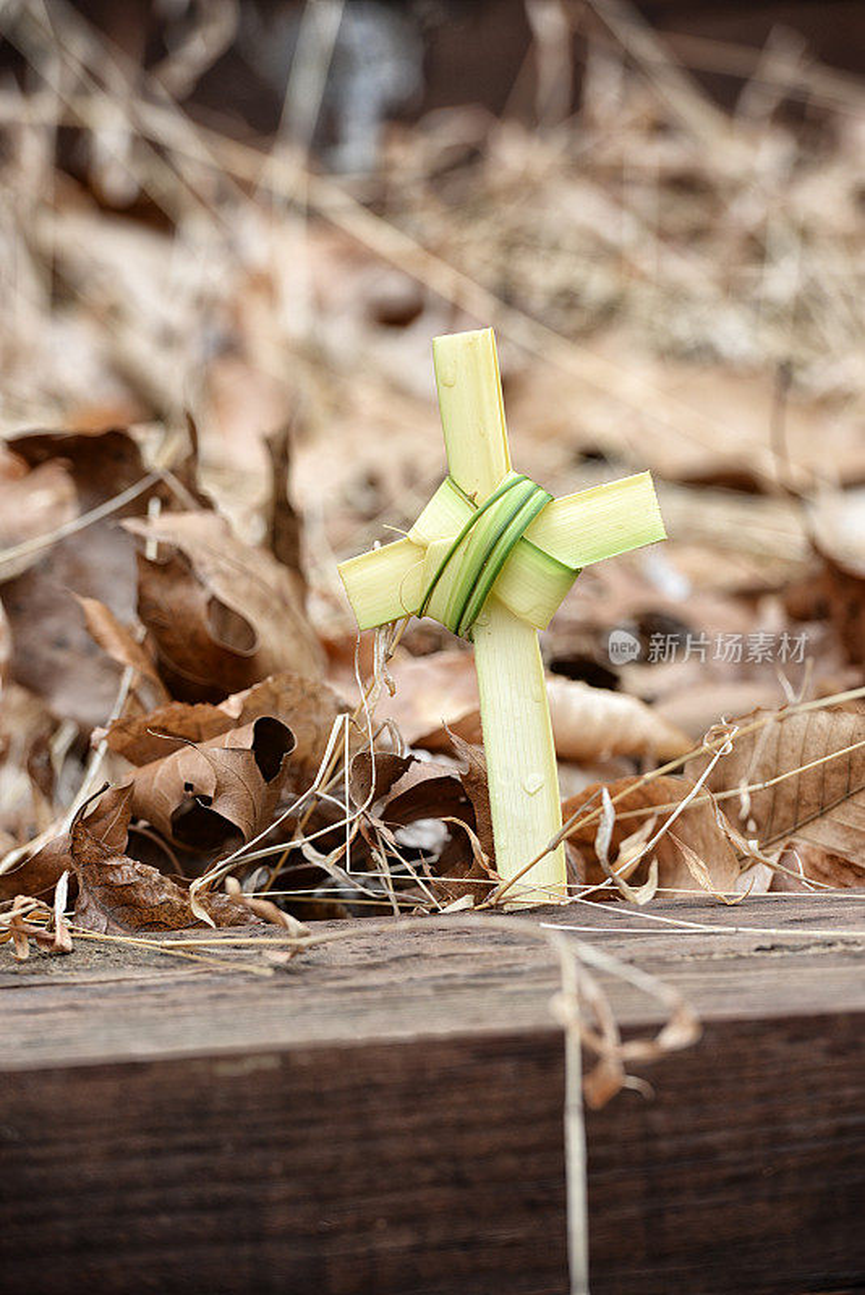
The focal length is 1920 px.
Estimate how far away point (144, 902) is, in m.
0.340
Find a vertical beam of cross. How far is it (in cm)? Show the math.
Position in the image: (501, 635)
Edges: (462, 334), (535, 902)
Size in pixels = sqrt((535 - 462)**2 + (902 - 334)**2) = 573 px
True size ~ 9.9 cm
Depth = focal length * true size / size in pixels = 1920 * 9.9 / 573 = 33.2 cm
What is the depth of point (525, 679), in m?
0.334
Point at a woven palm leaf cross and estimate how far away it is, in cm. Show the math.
Position in the image: (499, 591)
Edges: (475, 334), (528, 902)
Size in pixels = sqrt((528 - 475)**2 + (902 - 334)**2) = 570 px
True size ~ 9.8 cm
Depth = focal length * true size / size in pixels = 1920 * 9.8 / 570 = 33.0 cm
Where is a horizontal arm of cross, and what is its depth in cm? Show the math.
Position in the image: (548, 531)
Edges: (347, 586), (658, 512)
Size in pixels = sqrt((658 - 347)**2 + (586 - 512)**2) = 320 px
True size ~ 5.5 cm
Depth = focal length * true size / size in pixels = 1920 * 5.5 / 320 = 33.0 cm
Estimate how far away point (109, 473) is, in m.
0.464
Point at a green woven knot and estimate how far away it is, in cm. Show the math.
Position in the image: (485, 549)
Edges: (443, 624), (528, 478)
Size in pixels = sqrt((528 - 443)**2 + (624 - 478)**2) = 169 px
True size ~ 2.8 cm
Depth = focal length * true size / size in pixels = 1920 * 2.8 / 169 = 31.8 cm
